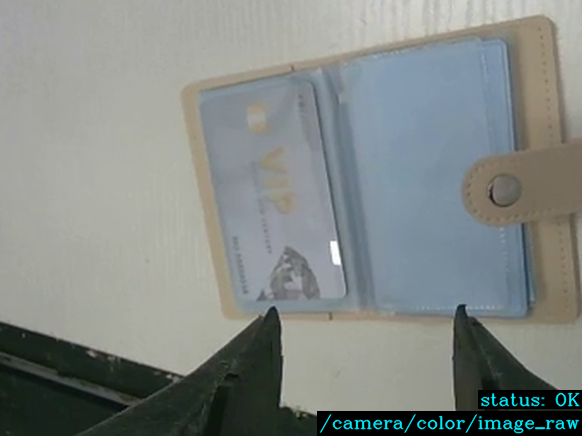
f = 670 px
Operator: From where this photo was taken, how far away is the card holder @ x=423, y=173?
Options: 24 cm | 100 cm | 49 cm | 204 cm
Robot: 24 cm
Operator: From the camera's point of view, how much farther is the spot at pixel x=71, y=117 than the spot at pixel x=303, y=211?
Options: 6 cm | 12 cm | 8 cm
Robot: 8 cm
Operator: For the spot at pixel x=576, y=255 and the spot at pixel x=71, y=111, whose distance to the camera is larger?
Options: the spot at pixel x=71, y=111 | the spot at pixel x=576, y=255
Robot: the spot at pixel x=71, y=111
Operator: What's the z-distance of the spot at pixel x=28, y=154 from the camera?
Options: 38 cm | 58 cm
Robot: 38 cm
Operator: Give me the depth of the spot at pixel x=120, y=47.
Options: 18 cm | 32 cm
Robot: 32 cm
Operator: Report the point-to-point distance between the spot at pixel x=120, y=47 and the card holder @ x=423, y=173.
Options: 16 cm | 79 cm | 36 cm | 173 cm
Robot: 16 cm
